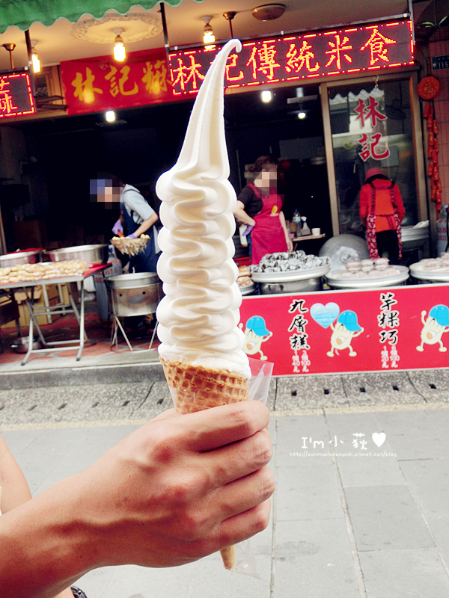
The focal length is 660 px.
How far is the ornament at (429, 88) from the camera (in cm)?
606.2
